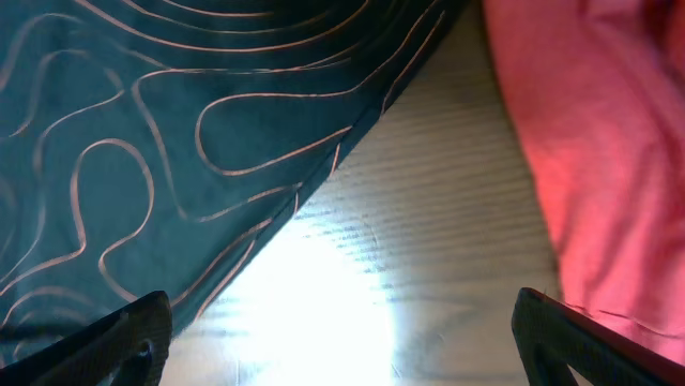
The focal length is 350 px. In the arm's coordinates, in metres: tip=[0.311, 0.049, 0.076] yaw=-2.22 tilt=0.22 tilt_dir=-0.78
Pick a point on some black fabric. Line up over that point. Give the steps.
Black fabric: pixel (188, 107)
Going straight down, the gripper lands at: (335, 223)
Error right in the image ≈ -0.070 m
Error up in the image ≈ 0.059 m
Image right, in the arm's axes = (cos(yaw), sin(yaw)) = (cos(-2.22), sin(-2.22)) = (-0.605, -0.797)
Image up, in the arm's axes = (-sin(yaw), cos(yaw)) = (0.797, -0.605)
Move = error right × image right + error up × image up = -0.070 × (-0.605, -0.797) + 0.059 × (0.797, -0.605) = (0.089, 0.020) m
New position = tip + move = (0.311, 0.049) + (0.089, 0.020) = (0.400, 0.069) m
Length of the move = √(0.089² + 0.020²) = 0.091 m
Lined up before moving (within 0.02 m)? 0.091 ≥ 0.02, so no
